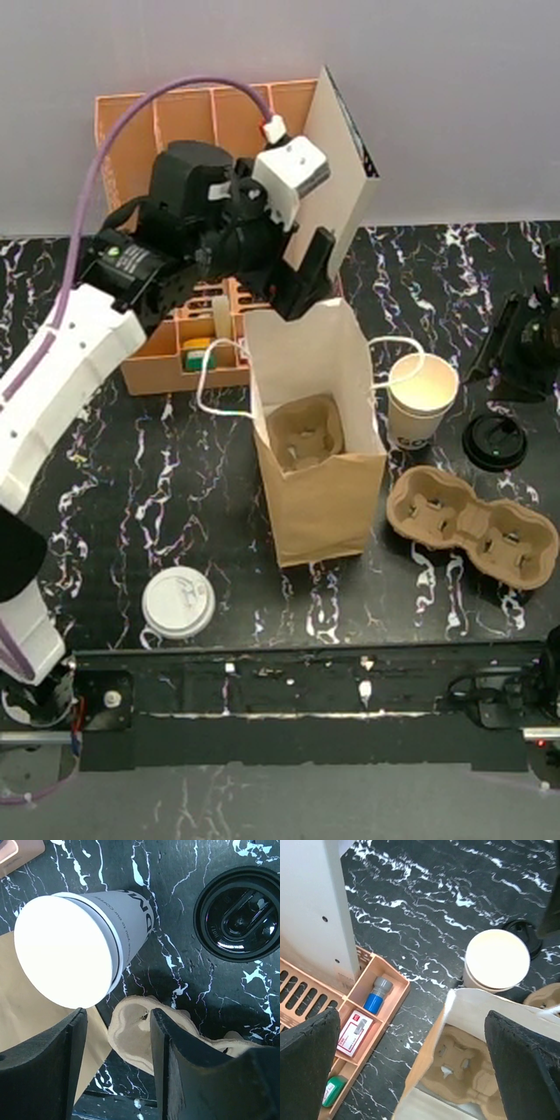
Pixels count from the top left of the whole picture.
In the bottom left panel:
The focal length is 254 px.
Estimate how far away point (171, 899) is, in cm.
26.2
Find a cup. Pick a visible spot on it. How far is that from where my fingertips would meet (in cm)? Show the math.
Where the fingertips would meet: at (116, 1012), depth ≈ 14.9 cm
Cup: at (80, 945), depth ≈ 17.7 cm
Ahead = object depth - fingertip depth = 17.7 - 14.9 = 2.8 cm
Right of the fingertips ≈ -2.6 cm
Down from the fingertips ≈ -4.4 cm
Straight-line distance = sqrt(ahead^2 + right^2 + down^2) = sqrt(2.8^2 + (-2.6)^2 + (-4.4)^2) = 5.8 cm
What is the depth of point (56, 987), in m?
0.205
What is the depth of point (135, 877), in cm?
26.7
